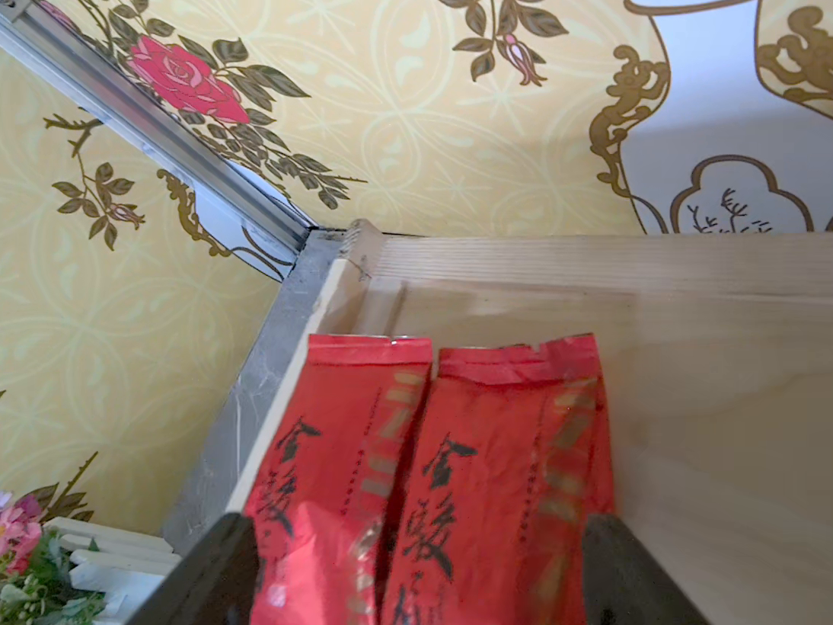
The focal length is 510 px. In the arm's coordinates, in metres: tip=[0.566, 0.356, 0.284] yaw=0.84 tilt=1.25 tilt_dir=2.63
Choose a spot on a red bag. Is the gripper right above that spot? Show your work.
Red bag: at (339, 447)
Spot straight below the gripper: (496, 579)
Error right in the picture ≈ -0.050 m
Error up in the picture ≈ 0.038 m
Picture right, in the arm's axes = (cos(yaw), sin(yaw)) = (cos(0.84), sin(0.84)) = (0.667, 0.745)
Picture up, in the arm's axes = (-sin(yaw), cos(yaw)) = (-0.745, 0.667)
Move = error right × picture right + error up × picture up = -0.050 × (0.667, 0.745) + 0.038 × (-0.745, 0.667) = (-0.062, -0.012) m
Goal = tip + move = (0.566, 0.356) + (-0.062, -0.012) = (0.504, 0.344) m
Length of the move = √((-0.062)² + (-0.012)²) = 0.063 m
Lined up (within 0.02 m)? 0.063 ≥ 0.02, so no
